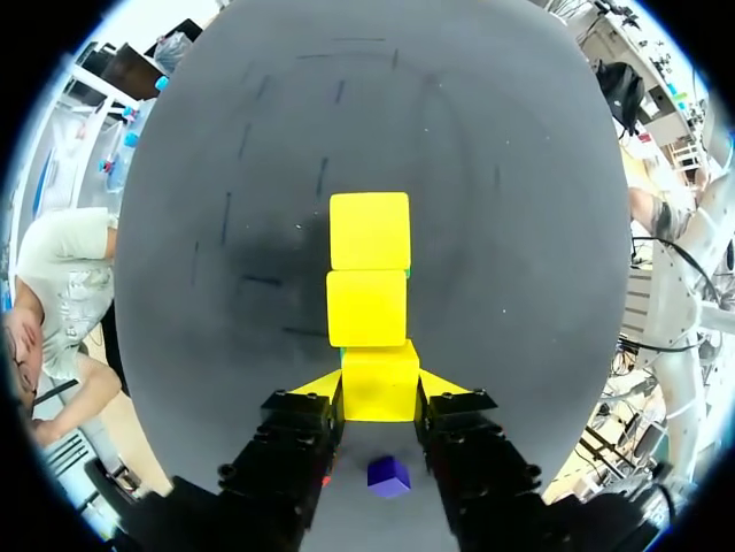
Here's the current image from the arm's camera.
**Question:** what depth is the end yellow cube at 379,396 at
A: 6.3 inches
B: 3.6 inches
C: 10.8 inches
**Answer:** B: 3.6 inches

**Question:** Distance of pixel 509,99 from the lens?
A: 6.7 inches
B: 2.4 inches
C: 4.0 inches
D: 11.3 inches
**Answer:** A: 6.7 inches

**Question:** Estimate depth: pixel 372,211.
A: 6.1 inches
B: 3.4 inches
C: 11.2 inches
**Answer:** B: 3.4 inches

